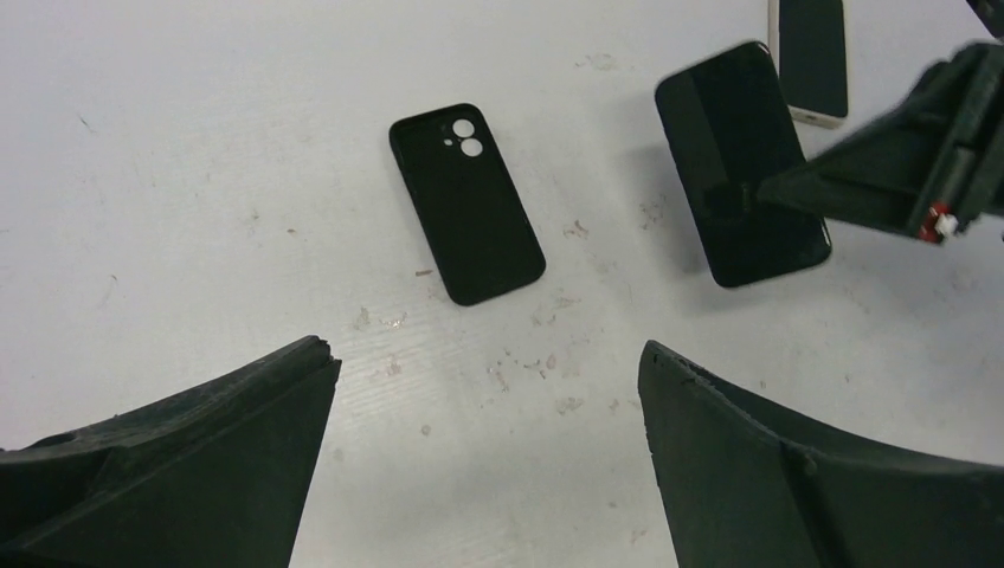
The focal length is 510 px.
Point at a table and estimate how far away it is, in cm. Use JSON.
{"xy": [178, 178], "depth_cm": 35.9}
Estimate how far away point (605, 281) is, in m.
0.40
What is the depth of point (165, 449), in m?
0.08
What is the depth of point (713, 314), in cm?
40.3
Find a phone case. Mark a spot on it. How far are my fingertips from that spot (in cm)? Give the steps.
Where the fingertips would meet: pixel (481, 348), depth ~ 14.9 cm
Phone case: pixel (467, 204), depth ~ 38.6 cm
Ahead = object depth - fingertip depth = 38.6 - 14.9 = 23.7 cm
Right of the fingertips ~ -1.9 cm
Down from the fingertips ~ -8.2 cm
Straight-line distance = sqrt(ahead**2 + right**2 + down**2) = sqrt(23.7**2 + (-1.9)**2 + (-8.2)**2) = 25.2 cm
